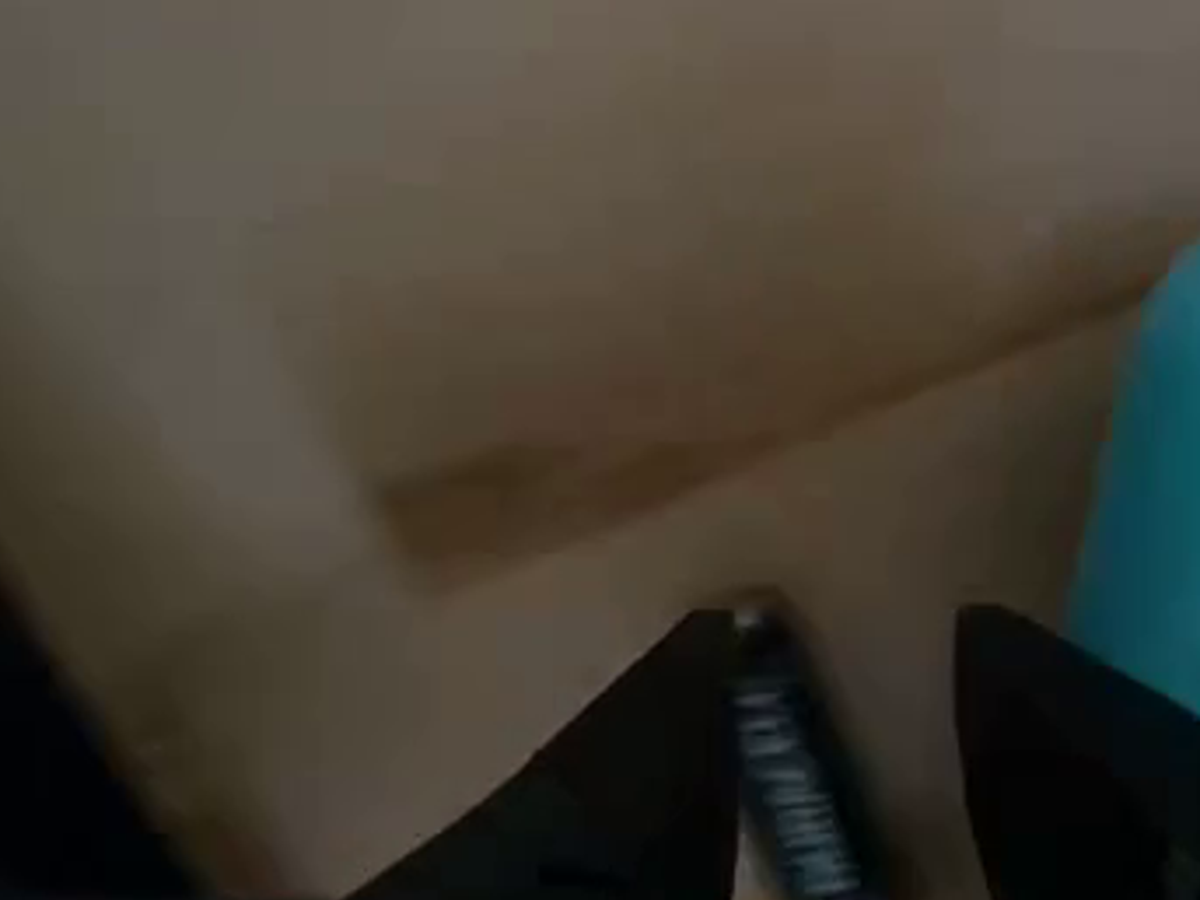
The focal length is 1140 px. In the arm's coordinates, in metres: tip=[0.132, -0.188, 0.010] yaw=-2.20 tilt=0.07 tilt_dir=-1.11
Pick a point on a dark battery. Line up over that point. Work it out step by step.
Dark battery: pixel (792, 807)
Where the gripper would land: (812, 581)
Error right in the image ≈ -0.003 m
Error up in the image ≈ -0.025 m
Image right, in the arm's axes = (cos(yaw), sin(yaw)) = (cos(-2.20), sin(-2.20)) = (-0.589, -0.808)
Image up, in the arm's axes = (-sin(yaw), cos(yaw)) = (0.808, -0.589)
Move = error right · image right + error up · image up = -0.003 · (-0.589, -0.808) + (-0.025) · (0.808, -0.589) = (-0.018, 0.017) m
Target = tip + move = (0.132, -0.188) + (-0.018, 0.017) = (0.114, -0.171) m
Length of the move = √((-0.018)² + 0.017²) = 0.025 m
Lined up to begin with (within 0.02 m)? 0.025 ≥ 0.02, so no
